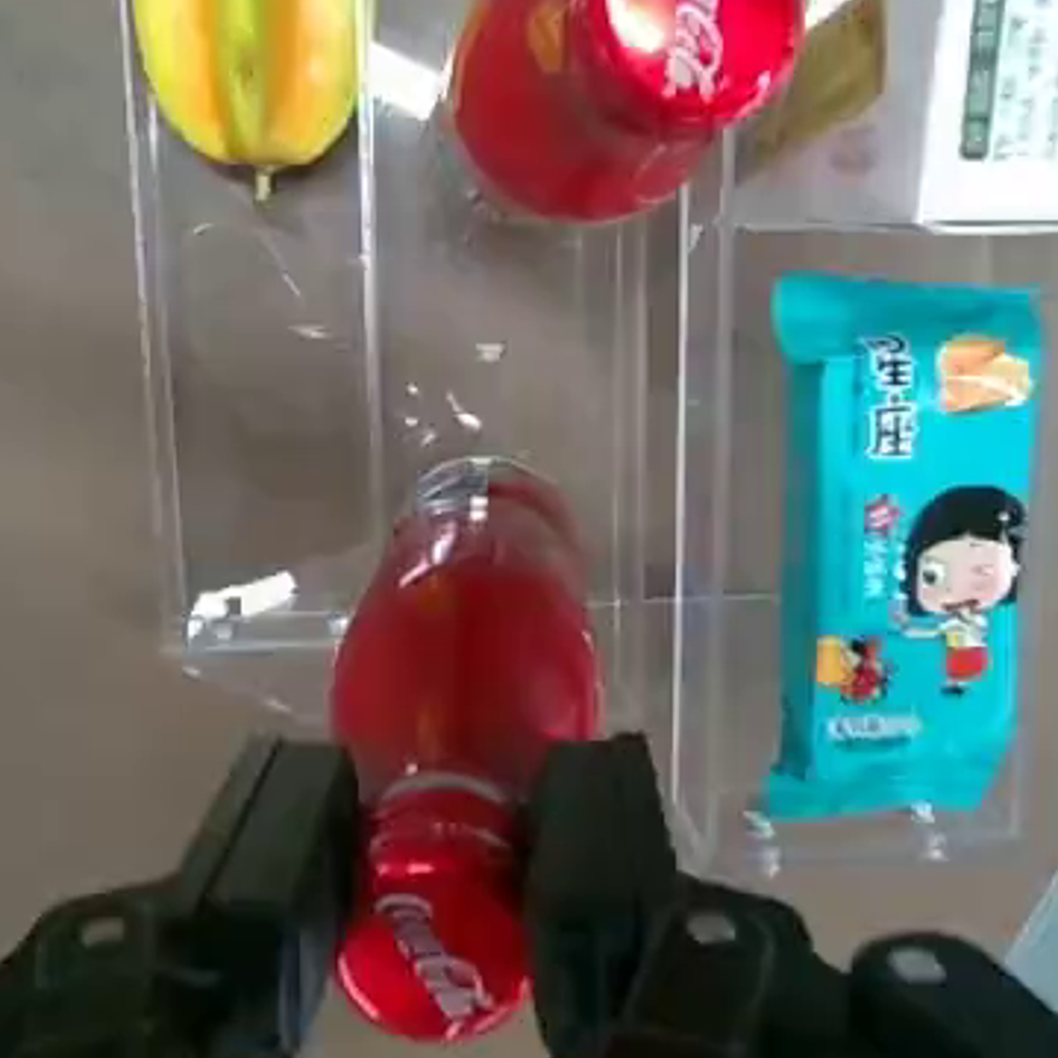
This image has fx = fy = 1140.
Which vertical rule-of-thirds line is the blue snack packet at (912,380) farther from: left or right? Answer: left
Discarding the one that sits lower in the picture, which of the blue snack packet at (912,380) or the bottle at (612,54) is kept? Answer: the bottle
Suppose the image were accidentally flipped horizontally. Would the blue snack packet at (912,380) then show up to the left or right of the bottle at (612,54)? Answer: left
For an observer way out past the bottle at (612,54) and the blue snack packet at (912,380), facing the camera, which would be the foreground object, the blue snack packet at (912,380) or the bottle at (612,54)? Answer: the blue snack packet
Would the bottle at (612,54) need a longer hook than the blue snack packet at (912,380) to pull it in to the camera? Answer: no
